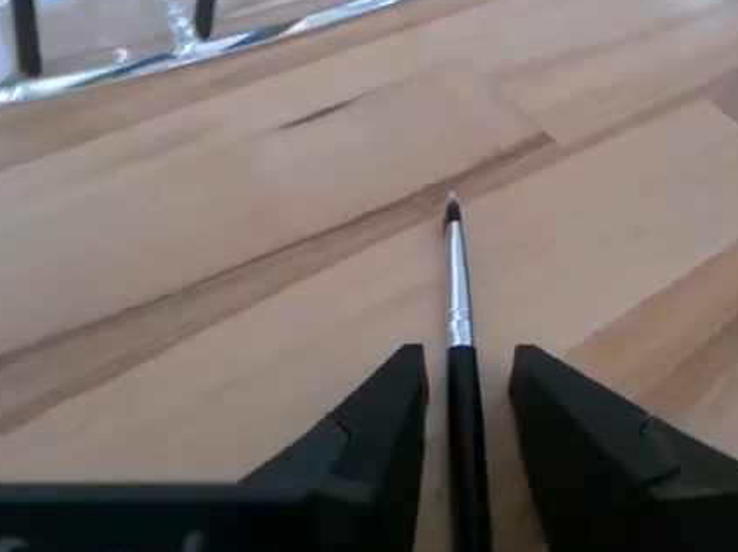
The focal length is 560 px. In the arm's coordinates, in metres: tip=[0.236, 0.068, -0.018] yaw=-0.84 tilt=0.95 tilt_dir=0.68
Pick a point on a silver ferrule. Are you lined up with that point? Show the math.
Silver ferrule: pixel (458, 308)
Spot straight below the gripper: (474, 375)
Offset right in the picture ≈ -0.003 m
Offset up in the picture ≈ 0.015 m
Picture right, in the arm's axes = (cos(yaw), sin(yaw)) = (cos(-0.84), sin(-0.84)) = (0.667, -0.745)
Picture up, in the arm's axes = (-sin(yaw), cos(yaw)) = (0.745, 0.667)
Move = offset right · picture right + offset up · picture up = -0.003 · (0.667, -0.745) + 0.015 · (0.745, 0.667) = (0.009, 0.012) m
New position = tip + move = (0.236, 0.068) + (0.009, 0.012) = (0.245, 0.080) m
Length of the move = √(0.009² + 0.012²) = 0.015 m
Lined up (within 0.02 m)? 0.015 < 0.02, so yes
